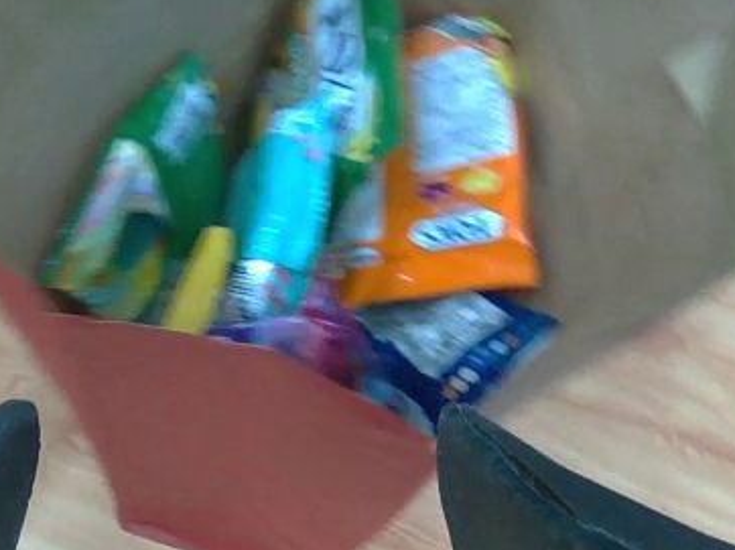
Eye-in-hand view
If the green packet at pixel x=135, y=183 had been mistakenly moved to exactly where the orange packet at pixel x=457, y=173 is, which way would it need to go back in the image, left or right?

Left

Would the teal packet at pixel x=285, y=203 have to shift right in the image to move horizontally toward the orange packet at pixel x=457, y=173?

Yes

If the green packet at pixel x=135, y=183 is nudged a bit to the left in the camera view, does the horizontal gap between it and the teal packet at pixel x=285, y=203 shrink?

No

